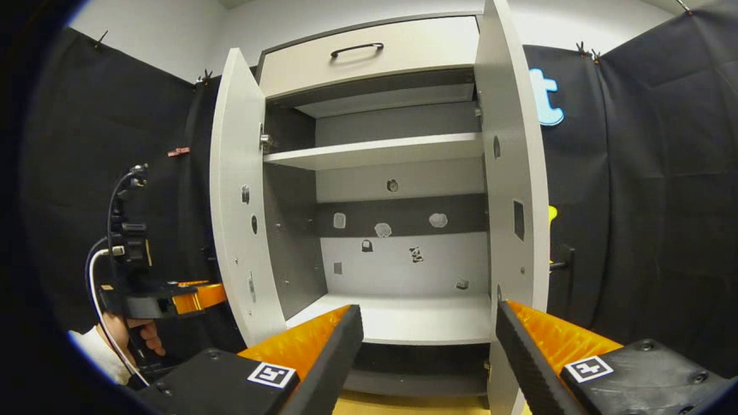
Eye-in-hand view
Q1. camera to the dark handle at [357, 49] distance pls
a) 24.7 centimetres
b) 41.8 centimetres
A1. b

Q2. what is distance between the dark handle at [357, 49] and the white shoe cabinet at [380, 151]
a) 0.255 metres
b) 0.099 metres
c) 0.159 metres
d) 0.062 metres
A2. a

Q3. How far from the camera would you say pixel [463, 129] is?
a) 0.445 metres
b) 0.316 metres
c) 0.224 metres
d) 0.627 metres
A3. d

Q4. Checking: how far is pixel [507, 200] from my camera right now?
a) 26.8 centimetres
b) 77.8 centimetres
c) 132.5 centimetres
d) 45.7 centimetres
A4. a

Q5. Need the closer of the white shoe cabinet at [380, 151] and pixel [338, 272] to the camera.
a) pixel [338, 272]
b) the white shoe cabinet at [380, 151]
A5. b

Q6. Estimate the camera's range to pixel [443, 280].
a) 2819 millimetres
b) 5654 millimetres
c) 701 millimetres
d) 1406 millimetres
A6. c

